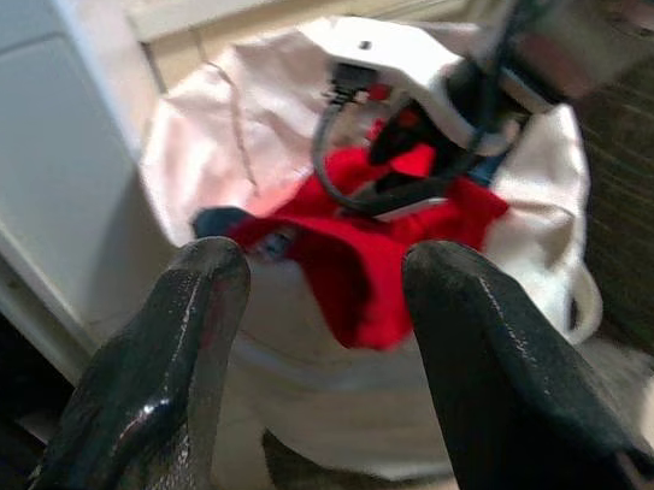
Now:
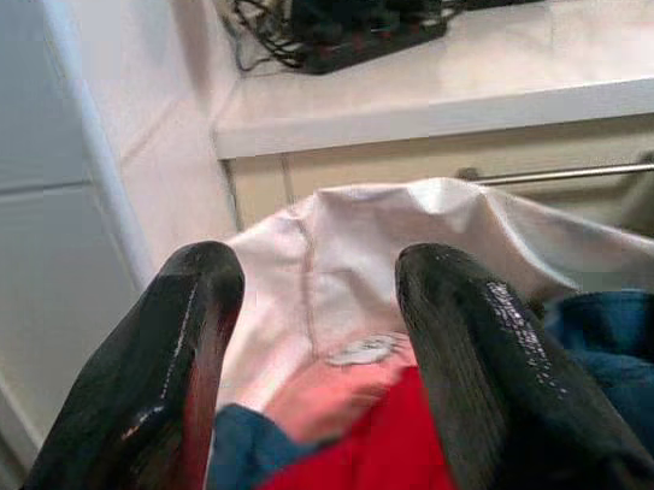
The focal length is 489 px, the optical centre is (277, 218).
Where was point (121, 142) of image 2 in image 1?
[69, 1]
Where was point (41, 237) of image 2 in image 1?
[23, 93]
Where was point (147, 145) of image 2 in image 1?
[86, 9]
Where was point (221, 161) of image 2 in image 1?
[139, 43]
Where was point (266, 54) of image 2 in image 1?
out of view
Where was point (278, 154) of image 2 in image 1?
[188, 25]
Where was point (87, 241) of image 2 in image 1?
[62, 89]
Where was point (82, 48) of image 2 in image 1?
out of view
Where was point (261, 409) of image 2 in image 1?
hidden
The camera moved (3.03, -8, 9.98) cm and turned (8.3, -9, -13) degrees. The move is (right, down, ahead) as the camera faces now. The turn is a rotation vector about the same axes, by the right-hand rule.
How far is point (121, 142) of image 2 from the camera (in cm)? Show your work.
Same point in image 1: (69, 1)
Lens distortion: small
With the camera's turn undone = (69, 1) rotated by (-8.3, 9, 13) degrees = (203, 60)
Disparity in x = 203 - 121 = 82 px
Pixels from centre = 203 - 277 = -74 px
Depth = (focal length * move right - pixels from centre * move ahead) / disparity = (489 * 3.03 - (-74) * 9.98) / 82 = (1481.67 - (-738.52)) / 82 = 2220.19 / 82 = 27.1 cm
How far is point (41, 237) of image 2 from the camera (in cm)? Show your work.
Same point in image 1: (23, 93)
Lens distortion: small
With the camera's turn undone = (23, 93) rotated by (-8.3, 9, 13) degrees = (143, 131)
Disparity in y = 131 - 237 = -106 px
Pixels from centre = 131 - 218 = -87 px
Depth = (focal length * move down - pixels from centre * move ahead) / disparity = (489 * (-8) - (-87) * 9.98) / (-106) = (-3912 - (-868.26)) / (-106) = -3043.74 / (-106) = 28.7 cm
